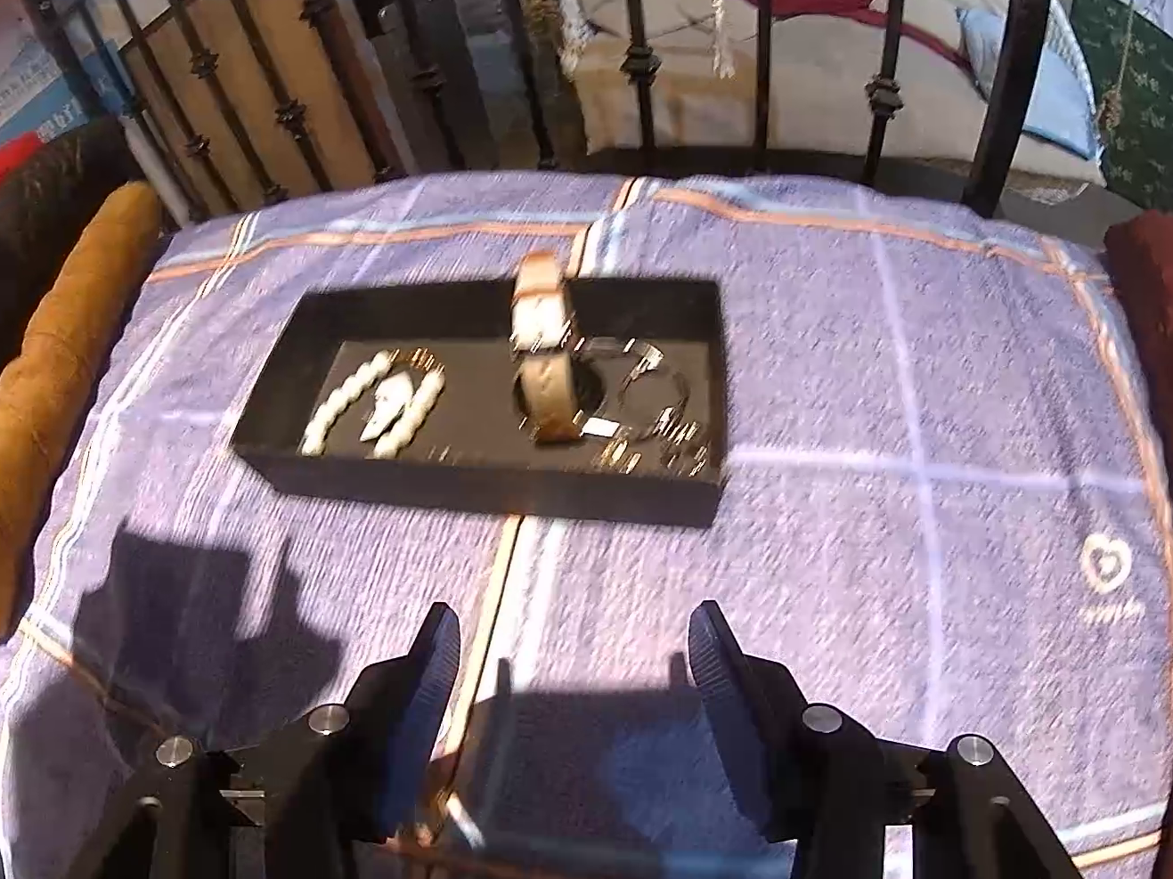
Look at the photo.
<question>In the robot's view, is the tan-strapped wristwatch narrower than 1 centimetre? Answer yes or no.</question>
<answer>no</answer>
<question>Direction in the image for moving the lilac checked cloth at [940, 533] to the black box at [307, 368]? Answer up or down.</question>
<answer>up</answer>
<question>Looking at the picture, would you say the tan-strapped wristwatch is left or right of the lilac checked cloth at [940, 533]?</question>
<answer>left</answer>
<question>If the robot picked up the lilac checked cloth at [940, 533], which way would it have to carry it in the image to reach the tan-strapped wristwatch, down or up?</question>
<answer>up</answer>
